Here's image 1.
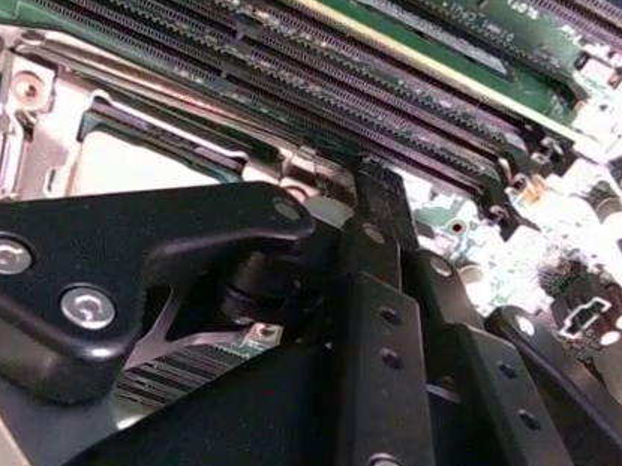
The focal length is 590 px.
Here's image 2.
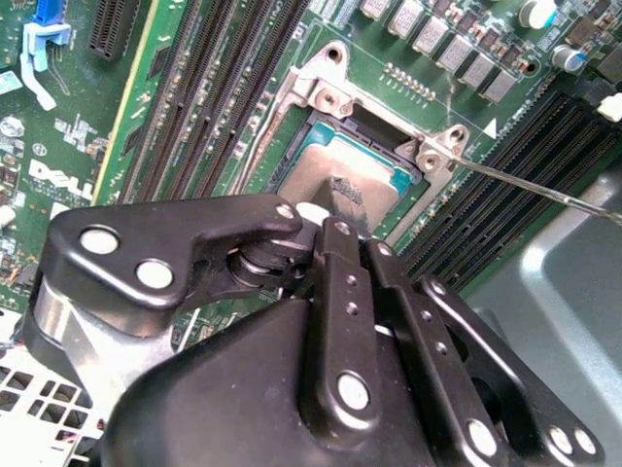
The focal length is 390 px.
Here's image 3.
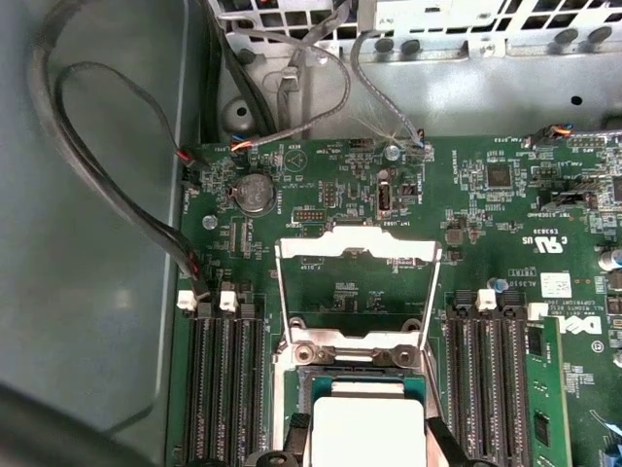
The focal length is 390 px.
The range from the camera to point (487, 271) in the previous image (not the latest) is 18.6 centimeters.
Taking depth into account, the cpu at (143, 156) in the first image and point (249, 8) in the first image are 4.5 centimeters apart.
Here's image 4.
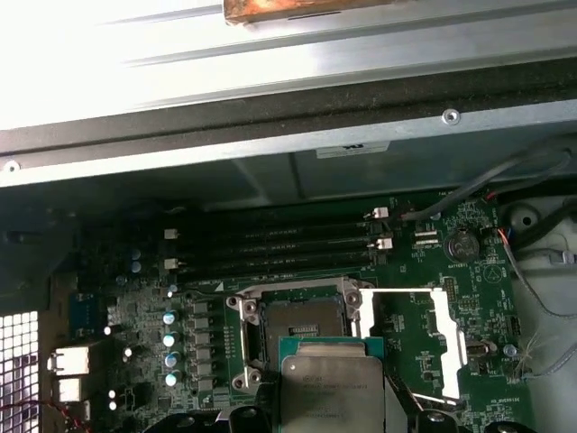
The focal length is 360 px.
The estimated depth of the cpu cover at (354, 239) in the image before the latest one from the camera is 14.1 centimeters.
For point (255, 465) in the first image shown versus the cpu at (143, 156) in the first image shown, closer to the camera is point (255, 465) in the first image shown.
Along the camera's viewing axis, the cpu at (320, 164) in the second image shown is 14.6 centimeters out.
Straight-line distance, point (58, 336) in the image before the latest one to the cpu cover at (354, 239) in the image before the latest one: 10.3 centimeters.
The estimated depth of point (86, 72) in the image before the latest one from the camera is 13.3 centimeters.
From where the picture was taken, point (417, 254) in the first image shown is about 12.7 centimeters away.
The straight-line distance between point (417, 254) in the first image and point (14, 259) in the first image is 8.0 centimeters.
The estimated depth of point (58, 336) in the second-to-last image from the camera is 12.1 centimeters.
